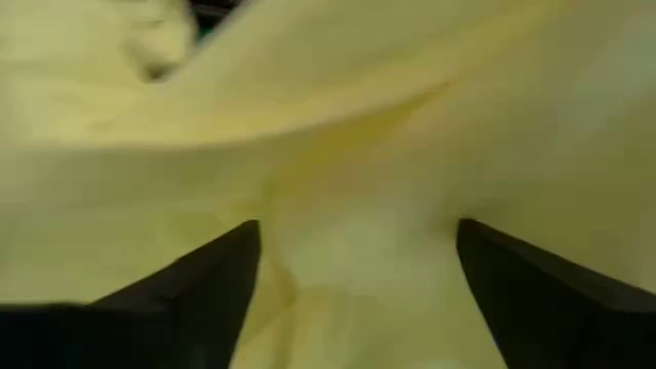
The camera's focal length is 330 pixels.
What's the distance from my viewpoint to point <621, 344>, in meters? around 0.053 meters
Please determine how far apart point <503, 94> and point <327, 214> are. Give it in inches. around 2.8 inches
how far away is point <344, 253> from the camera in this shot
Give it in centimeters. around 12.9 centimeters
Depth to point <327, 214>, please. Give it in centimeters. around 12.8 centimeters
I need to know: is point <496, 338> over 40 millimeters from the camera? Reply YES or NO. YES
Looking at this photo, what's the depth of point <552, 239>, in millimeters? around 108 millimeters
